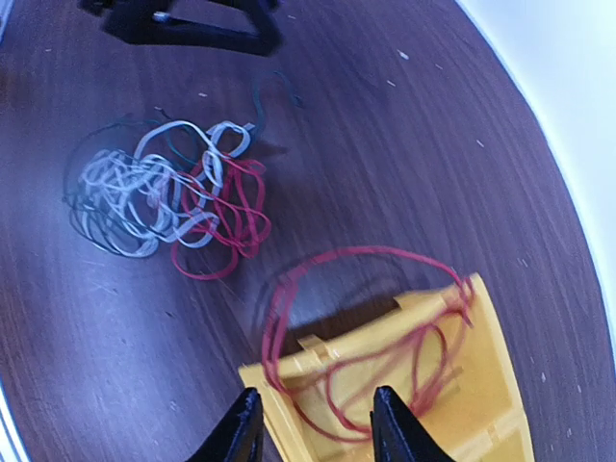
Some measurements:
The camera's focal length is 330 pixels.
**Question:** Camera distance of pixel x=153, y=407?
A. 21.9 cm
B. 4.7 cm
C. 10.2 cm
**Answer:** A. 21.9 cm

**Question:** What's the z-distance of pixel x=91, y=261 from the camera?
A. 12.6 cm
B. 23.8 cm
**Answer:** B. 23.8 cm

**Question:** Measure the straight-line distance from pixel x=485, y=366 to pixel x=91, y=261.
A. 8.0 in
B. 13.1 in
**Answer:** B. 13.1 in

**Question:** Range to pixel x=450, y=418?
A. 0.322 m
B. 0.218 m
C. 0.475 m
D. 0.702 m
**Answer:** B. 0.218 m

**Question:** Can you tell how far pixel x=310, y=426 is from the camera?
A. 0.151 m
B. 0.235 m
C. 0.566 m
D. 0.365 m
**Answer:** B. 0.235 m

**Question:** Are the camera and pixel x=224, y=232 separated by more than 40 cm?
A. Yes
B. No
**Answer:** B. No

